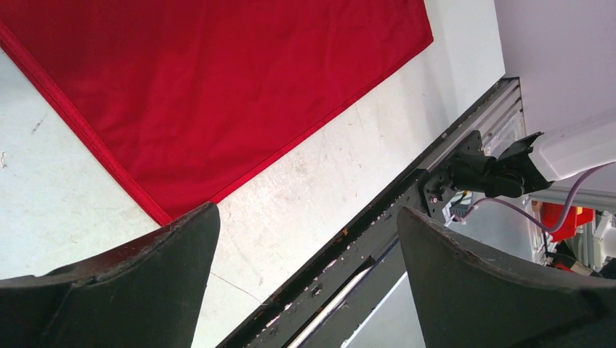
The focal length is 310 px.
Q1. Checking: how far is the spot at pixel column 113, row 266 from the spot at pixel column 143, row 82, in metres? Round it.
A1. ~0.23 metres

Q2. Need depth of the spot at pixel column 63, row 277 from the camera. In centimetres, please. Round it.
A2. ~6 centimetres

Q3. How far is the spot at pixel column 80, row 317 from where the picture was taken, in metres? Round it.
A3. ~0.06 metres

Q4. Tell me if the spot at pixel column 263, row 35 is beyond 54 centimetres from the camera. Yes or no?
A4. no

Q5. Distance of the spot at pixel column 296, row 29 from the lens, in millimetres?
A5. ~344 millimetres

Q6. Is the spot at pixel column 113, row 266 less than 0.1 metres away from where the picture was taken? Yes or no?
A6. yes

